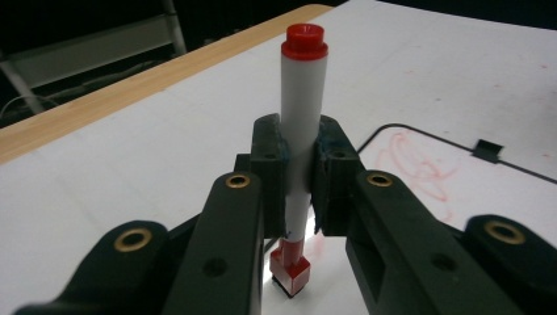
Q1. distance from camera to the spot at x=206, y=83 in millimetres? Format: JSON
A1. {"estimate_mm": 300}

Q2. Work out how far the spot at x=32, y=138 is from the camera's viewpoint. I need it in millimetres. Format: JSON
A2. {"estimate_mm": 259}

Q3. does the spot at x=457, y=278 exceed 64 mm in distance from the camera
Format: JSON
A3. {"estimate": false}

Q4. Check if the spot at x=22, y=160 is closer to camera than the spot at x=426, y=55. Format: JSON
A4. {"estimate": true}

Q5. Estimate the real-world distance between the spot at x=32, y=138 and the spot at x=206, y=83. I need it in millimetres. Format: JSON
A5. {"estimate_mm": 167}

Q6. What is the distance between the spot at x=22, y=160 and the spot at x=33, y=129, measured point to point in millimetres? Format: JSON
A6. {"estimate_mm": 72}

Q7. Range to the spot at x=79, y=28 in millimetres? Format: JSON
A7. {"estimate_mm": 1263}

